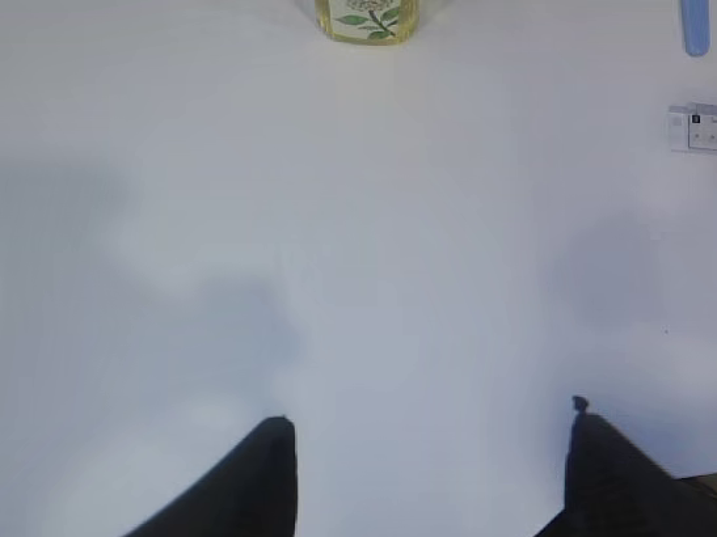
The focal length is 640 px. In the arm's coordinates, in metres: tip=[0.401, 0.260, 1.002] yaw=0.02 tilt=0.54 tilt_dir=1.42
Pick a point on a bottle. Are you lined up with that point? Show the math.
Bottle: pixel (376, 22)
Spot straight below the gripper: (381, 421)
Gap right in the picture ~ -0.008 m
Gap up in the picture ~ 0.225 m
Picture right, in the arm's axes = (cos(yaw), sin(yaw)) = (cos(0.02), sin(0.02)) = (1.000, 0.020)
Picture up, in the arm's axes = (-sin(yaw), cos(yaw)) = (-0.020, 1.000)
Move = gap right * picture right + gap up * picture up = -0.008 * (1.000, 0.020) + 0.225 * (-0.020, 1.000) = (-0.013, 0.225) m
New position = tip + move = (0.401, 0.260) + (-0.013, 0.225) = (0.388, 0.485) m
Distance to move = sqrt((-0.013)**2 + 0.225**2) = 0.225 m
Lined up (within 0.02 m)? 0.225 >= 0.02, so no
